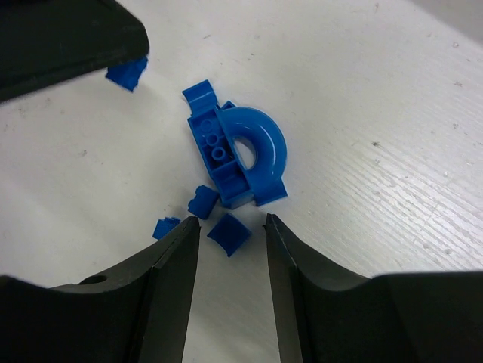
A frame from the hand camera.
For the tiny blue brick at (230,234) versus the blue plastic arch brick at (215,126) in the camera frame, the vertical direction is down.
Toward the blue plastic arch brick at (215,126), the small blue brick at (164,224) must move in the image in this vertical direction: up.
